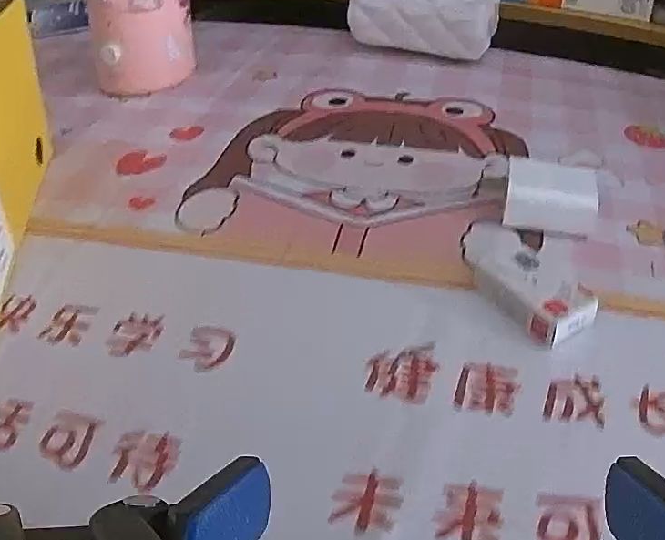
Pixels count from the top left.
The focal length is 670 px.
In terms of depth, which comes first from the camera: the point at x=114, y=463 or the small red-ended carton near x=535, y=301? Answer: point at x=114, y=463
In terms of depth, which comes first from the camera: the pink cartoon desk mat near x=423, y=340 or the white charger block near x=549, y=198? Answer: pink cartoon desk mat
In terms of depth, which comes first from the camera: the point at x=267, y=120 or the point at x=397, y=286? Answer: point at x=397, y=286
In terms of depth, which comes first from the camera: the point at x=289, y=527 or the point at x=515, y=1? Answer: point at x=289, y=527
